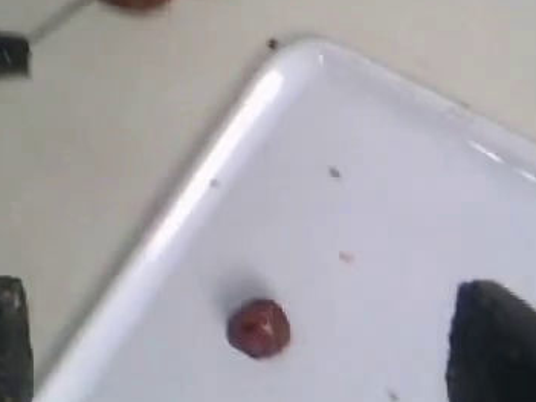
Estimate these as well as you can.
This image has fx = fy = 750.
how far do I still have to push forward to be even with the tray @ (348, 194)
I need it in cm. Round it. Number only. 20
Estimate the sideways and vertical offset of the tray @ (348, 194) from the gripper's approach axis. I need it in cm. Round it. 5 right and 7 down
